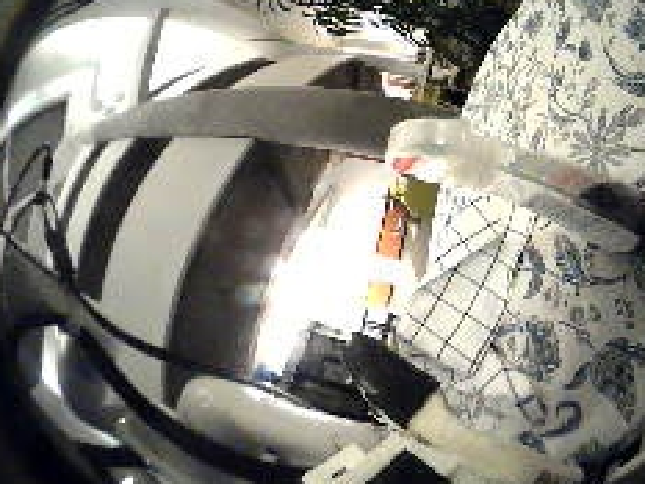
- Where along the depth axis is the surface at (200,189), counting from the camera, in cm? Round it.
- 174 cm
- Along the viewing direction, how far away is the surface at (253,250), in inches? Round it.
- 90 in
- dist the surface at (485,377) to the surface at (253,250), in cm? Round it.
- 228 cm
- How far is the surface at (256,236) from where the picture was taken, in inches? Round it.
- 89 in
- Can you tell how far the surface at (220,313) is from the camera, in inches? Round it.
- 80 in
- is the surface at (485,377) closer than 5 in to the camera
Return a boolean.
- false
